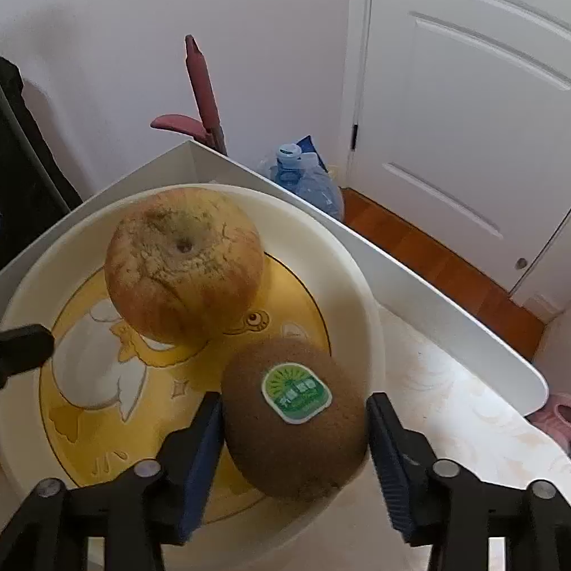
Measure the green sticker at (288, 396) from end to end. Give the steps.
Physical size ≈ 1.6 cm
Edge pixels: (274, 410), (314, 373)
Size in pixels = sqrt((314 - 274)^2 + (410 - 373)^2) = 54 px
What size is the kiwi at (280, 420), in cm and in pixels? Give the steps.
Physical size ≈ 4.3 cm
Edge pixels: (225, 425), (364, 413)
Size in pixels = sqrt((364 - 225)^2 + (425 - 413)^2) = 140 px
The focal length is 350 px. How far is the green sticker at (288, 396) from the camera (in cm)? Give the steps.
Distance from the camera = focal length * physical size / size in pixels = 350 * 1.6 / 54 = 10.4 cm
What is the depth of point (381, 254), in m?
0.160
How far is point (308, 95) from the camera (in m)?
0.898
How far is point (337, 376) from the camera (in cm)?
10.6
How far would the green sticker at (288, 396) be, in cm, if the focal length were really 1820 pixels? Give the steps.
Distance from the camera = focal length * physical size / size in pixels = 1820 * 1.6 / 54 = 53.9 cm
